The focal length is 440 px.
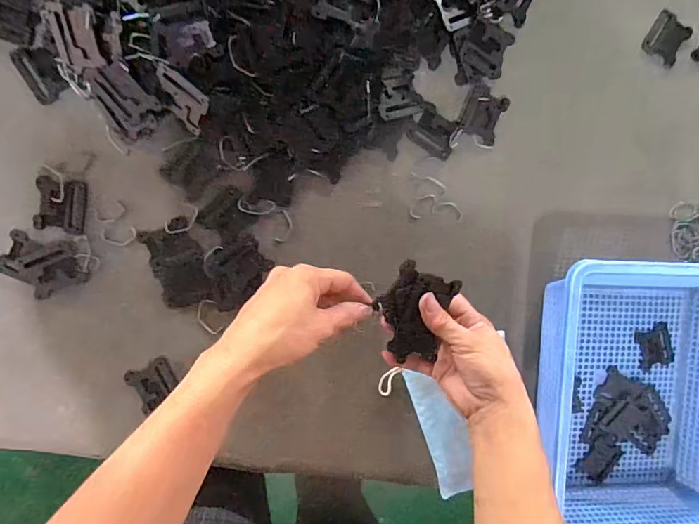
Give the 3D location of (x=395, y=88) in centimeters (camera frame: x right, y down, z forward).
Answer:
(5.0, -17.5, 47.0)

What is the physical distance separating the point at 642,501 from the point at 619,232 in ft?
1.073

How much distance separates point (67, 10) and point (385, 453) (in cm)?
51.8

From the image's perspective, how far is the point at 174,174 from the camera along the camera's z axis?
1.527 feet

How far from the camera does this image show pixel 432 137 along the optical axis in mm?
480

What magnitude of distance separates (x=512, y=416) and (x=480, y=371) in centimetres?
4.0

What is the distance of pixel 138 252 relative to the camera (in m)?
0.464

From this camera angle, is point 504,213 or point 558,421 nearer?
point 558,421

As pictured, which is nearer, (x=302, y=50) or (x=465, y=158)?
(x=302, y=50)

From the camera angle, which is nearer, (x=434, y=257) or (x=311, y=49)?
(x=311, y=49)

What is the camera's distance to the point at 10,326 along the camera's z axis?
1.535ft

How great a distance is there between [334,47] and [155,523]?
40.8 centimetres

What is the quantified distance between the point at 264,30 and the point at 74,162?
222mm

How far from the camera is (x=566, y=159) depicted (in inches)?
19.63

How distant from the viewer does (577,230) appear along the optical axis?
49.1 cm

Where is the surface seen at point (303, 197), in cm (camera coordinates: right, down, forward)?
(-4.5, -6.4, 47.5)

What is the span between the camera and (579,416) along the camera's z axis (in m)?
0.495

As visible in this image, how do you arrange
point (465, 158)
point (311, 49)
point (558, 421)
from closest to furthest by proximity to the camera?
point (558, 421)
point (311, 49)
point (465, 158)

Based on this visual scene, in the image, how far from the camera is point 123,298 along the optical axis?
0.466 metres

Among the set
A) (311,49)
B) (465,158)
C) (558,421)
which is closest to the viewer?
(558,421)

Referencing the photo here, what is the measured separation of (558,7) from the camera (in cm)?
49.5

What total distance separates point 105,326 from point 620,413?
0.583m

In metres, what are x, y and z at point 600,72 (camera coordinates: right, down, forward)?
(0.284, -0.211, 0.496)
